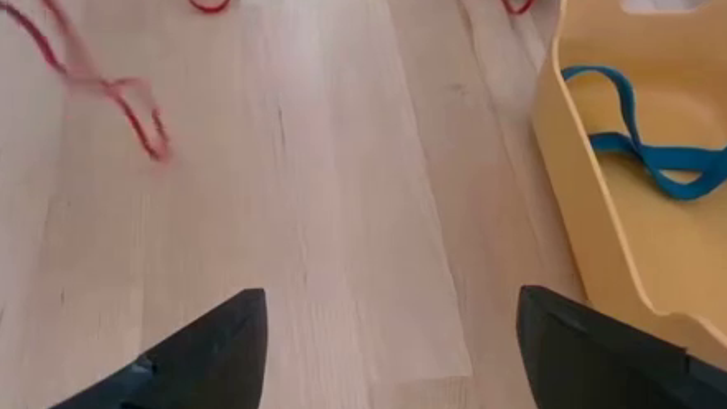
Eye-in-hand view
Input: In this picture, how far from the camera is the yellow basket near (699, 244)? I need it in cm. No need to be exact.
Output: 28 centimeters
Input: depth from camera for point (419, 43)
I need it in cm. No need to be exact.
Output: 33 centimeters
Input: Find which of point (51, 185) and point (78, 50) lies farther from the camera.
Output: point (78, 50)
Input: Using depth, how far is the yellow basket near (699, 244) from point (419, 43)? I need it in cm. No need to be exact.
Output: 19 centimeters
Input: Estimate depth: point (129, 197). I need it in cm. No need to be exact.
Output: 25 centimeters
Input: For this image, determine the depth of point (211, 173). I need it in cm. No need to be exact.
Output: 27 centimeters
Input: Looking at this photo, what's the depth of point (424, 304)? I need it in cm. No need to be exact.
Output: 24 centimeters
